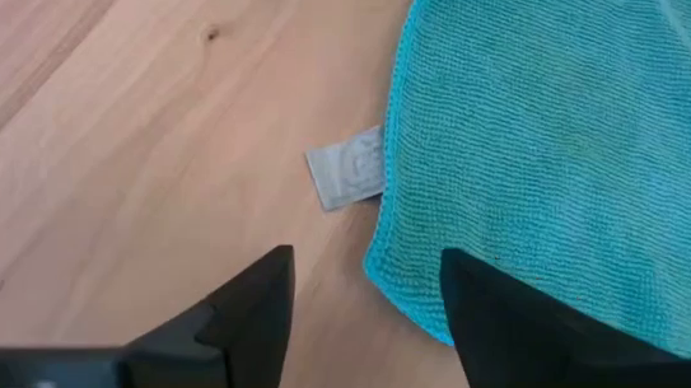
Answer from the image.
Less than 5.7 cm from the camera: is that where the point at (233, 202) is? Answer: no
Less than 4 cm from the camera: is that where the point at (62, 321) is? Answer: no
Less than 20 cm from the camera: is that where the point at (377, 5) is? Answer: yes
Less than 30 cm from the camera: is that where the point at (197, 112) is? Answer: yes
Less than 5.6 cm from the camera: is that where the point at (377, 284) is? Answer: no
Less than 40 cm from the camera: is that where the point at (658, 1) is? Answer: yes
